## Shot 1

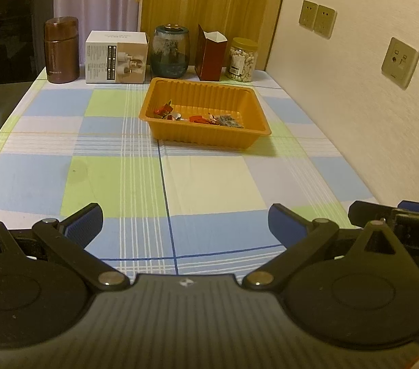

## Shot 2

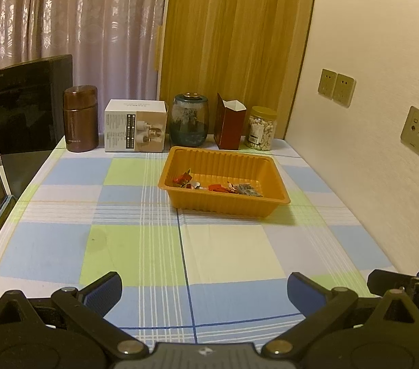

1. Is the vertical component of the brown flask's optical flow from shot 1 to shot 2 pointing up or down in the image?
down
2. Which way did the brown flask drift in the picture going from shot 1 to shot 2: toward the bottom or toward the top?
toward the bottom
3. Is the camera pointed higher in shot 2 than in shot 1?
yes
